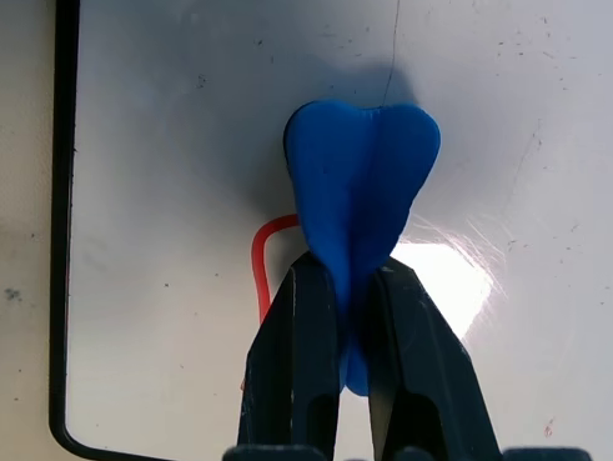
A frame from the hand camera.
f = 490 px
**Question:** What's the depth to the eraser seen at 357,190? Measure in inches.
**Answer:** The depth is 4.3 in.

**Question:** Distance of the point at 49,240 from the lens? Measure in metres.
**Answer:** It's 0.129 m away.

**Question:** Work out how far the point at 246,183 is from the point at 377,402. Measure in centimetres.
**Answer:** Straight line: 6.3 cm.

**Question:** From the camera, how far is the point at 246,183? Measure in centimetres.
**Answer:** The point at 246,183 sits about 12.7 cm away.

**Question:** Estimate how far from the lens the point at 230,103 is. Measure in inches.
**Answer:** Somewhere near 4.7 in.

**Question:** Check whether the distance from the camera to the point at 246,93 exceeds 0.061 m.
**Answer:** yes

